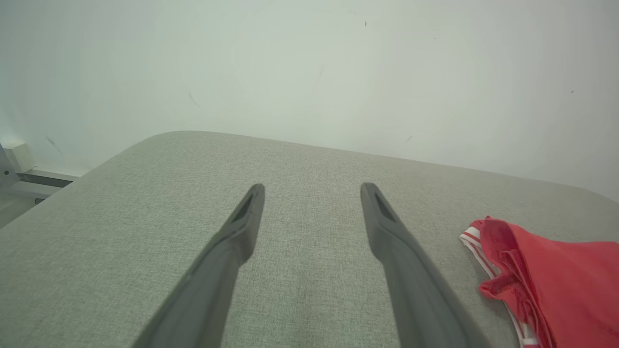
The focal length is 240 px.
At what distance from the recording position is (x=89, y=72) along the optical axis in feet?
1.850

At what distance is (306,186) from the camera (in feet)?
1.067

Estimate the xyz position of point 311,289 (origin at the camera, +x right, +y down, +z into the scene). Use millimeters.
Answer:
(2, 93, 203)

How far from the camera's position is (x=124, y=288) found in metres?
0.186

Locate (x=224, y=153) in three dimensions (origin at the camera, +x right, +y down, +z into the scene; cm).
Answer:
(-14.3, -5.1, 39.1)

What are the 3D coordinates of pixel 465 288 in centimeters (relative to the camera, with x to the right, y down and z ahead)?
(15.2, 10.2, 22.1)

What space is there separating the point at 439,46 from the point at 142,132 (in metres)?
0.794

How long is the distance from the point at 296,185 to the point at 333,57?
0.383 metres

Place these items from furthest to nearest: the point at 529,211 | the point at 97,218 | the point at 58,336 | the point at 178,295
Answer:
1. the point at 529,211
2. the point at 97,218
3. the point at 58,336
4. the point at 178,295

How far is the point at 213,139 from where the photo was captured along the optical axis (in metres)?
0.447

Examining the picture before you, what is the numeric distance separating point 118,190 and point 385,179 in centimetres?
37.3

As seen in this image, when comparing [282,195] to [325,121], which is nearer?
[282,195]

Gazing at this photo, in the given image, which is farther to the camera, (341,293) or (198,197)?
(198,197)

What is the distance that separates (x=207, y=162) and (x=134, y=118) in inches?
17.40

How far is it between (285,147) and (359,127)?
267mm

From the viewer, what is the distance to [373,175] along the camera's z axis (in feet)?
1.251

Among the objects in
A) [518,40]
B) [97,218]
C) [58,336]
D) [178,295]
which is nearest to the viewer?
[178,295]

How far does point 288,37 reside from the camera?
0.529 metres

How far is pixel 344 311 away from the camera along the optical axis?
0.631 ft

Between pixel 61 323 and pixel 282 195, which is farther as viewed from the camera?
pixel 282 195

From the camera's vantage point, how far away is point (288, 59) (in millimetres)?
551

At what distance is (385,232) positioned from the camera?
0.078 m

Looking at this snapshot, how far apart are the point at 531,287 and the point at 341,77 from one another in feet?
1.726
